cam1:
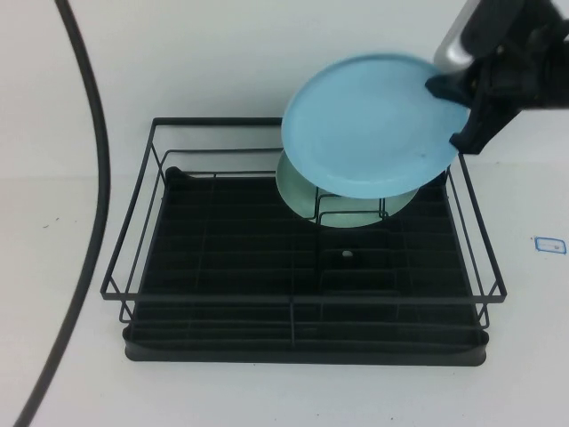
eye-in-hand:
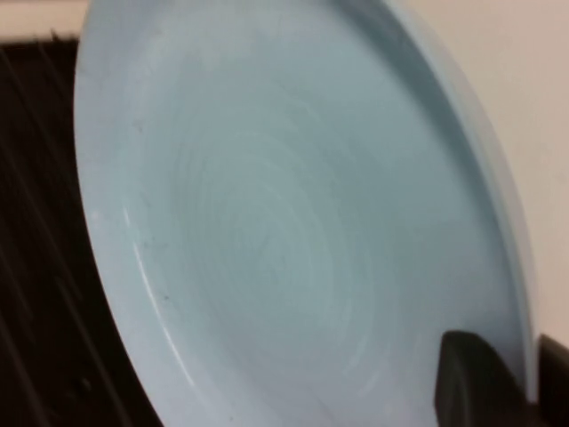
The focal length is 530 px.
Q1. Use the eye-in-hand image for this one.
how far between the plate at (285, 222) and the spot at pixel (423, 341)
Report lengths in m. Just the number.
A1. 0.05

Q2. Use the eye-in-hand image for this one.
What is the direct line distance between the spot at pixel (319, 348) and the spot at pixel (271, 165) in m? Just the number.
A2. 0.06

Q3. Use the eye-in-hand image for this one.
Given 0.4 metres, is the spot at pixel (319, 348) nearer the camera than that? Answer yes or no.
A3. yes

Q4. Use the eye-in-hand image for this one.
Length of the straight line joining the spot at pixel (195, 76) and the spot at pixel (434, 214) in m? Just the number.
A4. 0.08

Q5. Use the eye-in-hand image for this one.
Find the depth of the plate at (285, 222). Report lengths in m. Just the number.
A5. 0.16

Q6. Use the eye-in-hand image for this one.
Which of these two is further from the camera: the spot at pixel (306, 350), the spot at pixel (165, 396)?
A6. spot at pixel (165, 396)

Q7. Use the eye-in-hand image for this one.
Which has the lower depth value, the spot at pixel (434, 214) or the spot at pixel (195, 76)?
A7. spot at pixel (434, 214)

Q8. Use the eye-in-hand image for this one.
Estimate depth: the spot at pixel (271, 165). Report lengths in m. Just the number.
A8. 0.15

